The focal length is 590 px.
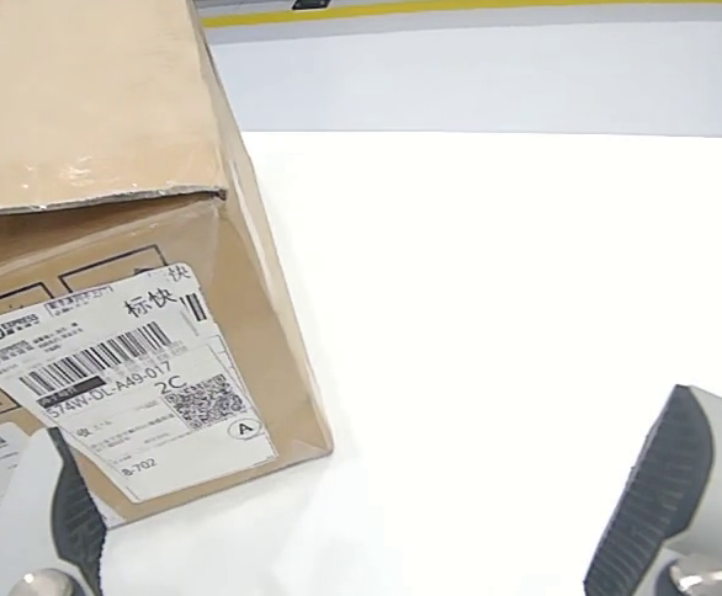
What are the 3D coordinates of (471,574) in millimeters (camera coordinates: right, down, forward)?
(48, 128, 253)

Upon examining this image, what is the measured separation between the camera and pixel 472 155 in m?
0.452

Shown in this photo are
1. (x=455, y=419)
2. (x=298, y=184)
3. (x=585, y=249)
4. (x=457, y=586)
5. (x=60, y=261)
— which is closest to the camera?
(x=60, y=261)

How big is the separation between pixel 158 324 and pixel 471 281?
8.18 inches

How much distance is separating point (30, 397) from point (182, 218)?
0.097 metres

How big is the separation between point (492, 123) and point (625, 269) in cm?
135.1

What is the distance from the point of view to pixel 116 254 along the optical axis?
19.4 centimetres

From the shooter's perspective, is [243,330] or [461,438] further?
[461,438]

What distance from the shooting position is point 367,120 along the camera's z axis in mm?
1735

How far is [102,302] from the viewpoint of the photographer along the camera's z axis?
8.02 inches

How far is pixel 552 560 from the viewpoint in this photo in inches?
9.85

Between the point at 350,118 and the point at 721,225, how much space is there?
1474 mm

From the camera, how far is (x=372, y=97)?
1809 millimetres

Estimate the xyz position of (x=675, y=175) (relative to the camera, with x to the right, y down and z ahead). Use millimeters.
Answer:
(210, -78, 402)

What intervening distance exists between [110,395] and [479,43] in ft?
6.345

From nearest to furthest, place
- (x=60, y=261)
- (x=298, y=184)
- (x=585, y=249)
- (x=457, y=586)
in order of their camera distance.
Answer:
(x=60, y=261), (x=457, y=586), (x=585, y=249), (x=298, y=184)

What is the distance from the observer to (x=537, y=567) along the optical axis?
25.0cm

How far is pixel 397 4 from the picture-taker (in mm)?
2223

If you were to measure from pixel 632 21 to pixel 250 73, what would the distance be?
121.6 centimetres

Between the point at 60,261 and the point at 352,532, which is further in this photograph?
the point at 352,532

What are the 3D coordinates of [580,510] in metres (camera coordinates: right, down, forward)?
(0.101, 0.103, 0.263)

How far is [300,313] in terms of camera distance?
375 millimetres

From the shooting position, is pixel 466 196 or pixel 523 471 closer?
pixel 523 471
